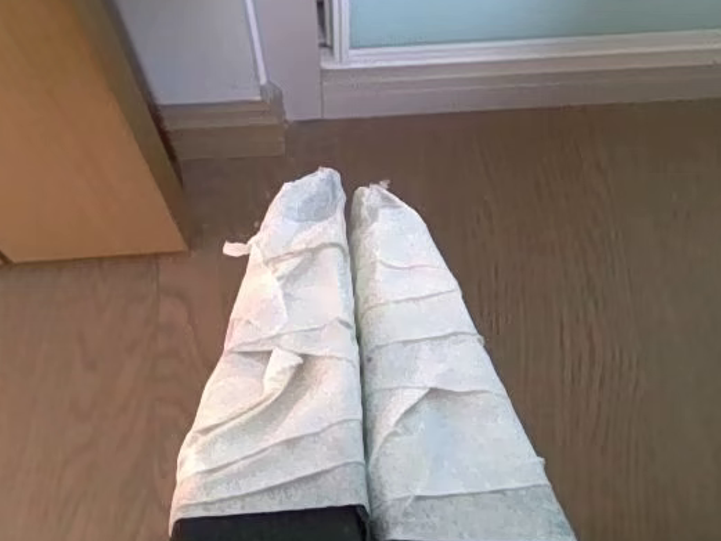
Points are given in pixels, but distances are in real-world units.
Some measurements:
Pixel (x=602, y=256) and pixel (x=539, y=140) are 11.5 cm apart.
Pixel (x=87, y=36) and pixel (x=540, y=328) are 44.5 cm apart.
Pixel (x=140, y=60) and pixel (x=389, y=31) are 20.1 cm apart.
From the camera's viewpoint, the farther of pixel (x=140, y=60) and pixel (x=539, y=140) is pixel (x=539, y=140).
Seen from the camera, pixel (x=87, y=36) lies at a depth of 45.1 cm.
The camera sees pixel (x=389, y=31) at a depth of 72.6 cm.
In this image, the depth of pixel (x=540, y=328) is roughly 75.1 cm.
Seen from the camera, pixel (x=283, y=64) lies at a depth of 71.2 cm.
